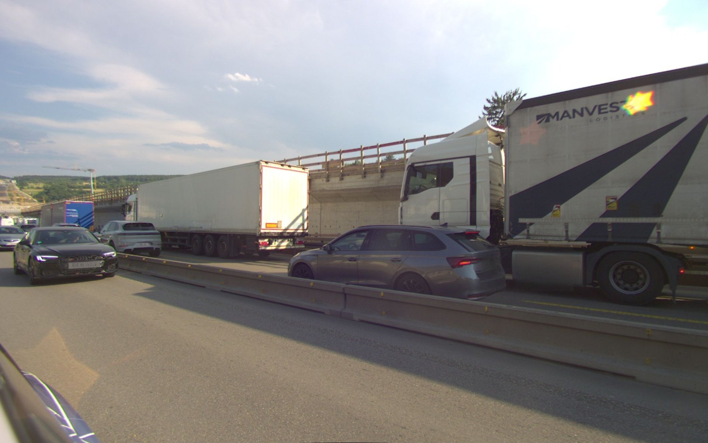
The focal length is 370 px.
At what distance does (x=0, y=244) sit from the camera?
21.0 metres

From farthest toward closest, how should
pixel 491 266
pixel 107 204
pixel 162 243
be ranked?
pixel 107 204, pixel 162 243, pixel 491 266

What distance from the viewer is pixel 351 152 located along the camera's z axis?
2003 cm

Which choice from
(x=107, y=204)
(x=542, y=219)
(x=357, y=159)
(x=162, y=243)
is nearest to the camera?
(x=542, y=219)

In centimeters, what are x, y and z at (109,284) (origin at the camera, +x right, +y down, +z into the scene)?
(-615, 159, 948)

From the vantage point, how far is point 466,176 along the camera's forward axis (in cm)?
863

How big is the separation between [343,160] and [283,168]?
19.9 feet

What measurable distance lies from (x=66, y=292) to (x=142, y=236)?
8244mm

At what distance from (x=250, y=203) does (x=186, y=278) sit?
19.4ft

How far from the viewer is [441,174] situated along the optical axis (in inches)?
357

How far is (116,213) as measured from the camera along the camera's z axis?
5091cm

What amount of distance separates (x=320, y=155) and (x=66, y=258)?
1375 centimetres

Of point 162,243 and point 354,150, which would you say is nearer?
point 162,243

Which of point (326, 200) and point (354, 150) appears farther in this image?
point (326, 200)

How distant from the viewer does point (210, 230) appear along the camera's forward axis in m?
16.8

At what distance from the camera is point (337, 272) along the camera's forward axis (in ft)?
23.2

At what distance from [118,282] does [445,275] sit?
341 inches

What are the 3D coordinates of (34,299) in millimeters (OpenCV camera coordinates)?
(-6360, 1568, 7450)

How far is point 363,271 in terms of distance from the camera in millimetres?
6565

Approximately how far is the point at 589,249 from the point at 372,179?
1189 centimetres

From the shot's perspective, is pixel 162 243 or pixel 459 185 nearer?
pixel 459 185

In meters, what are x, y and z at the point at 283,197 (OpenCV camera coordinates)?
(-2.64, -0.90, 14.83)

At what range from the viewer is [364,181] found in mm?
19586
